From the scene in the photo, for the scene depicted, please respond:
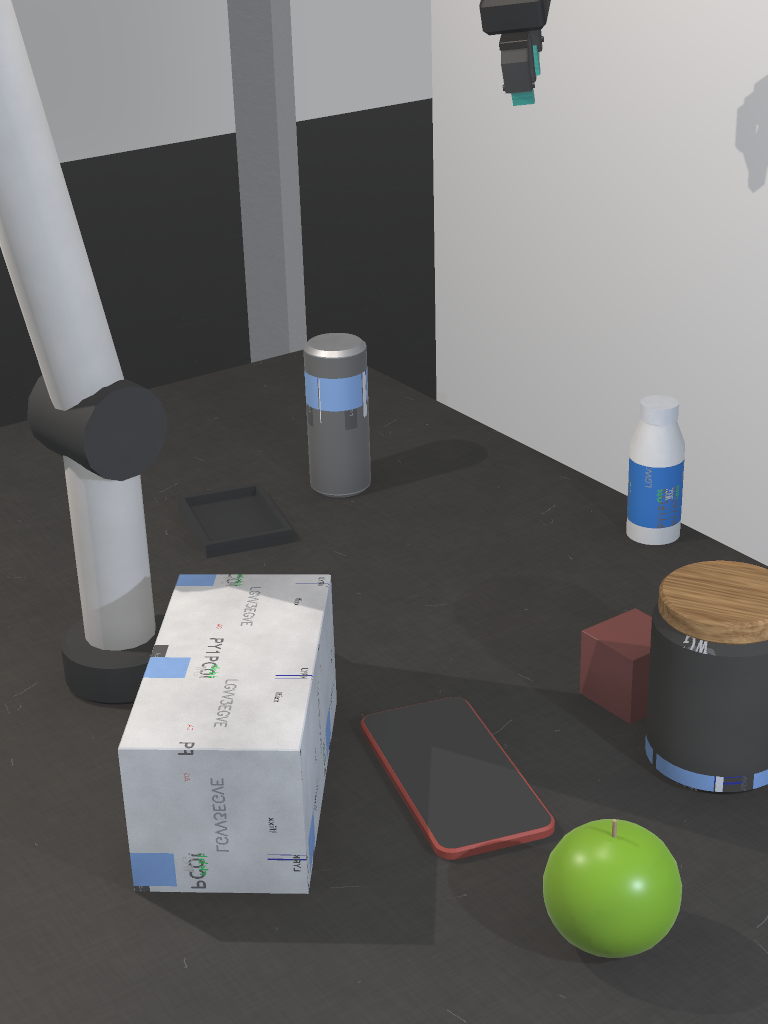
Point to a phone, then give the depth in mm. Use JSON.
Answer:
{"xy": [456, 778], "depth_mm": 1021}

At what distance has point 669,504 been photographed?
1.30 metres

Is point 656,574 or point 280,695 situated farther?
point 656,574

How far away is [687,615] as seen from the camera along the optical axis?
97.0 cm

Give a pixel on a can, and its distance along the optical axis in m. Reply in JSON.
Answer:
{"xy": [337, 414], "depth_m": 1.375}

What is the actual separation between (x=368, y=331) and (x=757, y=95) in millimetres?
2721

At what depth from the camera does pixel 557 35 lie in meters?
1.55

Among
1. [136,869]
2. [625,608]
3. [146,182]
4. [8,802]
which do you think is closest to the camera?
[136,869]

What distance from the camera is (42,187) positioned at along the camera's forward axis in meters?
0.96

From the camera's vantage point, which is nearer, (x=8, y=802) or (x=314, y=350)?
(x=8, y=802)

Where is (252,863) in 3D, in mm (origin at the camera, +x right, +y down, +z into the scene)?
(-75, 199, 929)

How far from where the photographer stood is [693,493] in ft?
5.14

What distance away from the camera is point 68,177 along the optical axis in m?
5.53

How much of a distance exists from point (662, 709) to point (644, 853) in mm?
162

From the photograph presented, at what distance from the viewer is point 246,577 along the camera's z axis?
107.5 cm

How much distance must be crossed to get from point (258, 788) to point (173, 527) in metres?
0.49

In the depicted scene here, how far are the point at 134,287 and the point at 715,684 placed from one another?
3635 millimetres

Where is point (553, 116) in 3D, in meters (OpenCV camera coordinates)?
(0.164, -0.383, 1.588)

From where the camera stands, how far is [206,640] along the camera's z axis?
1002 millimetres
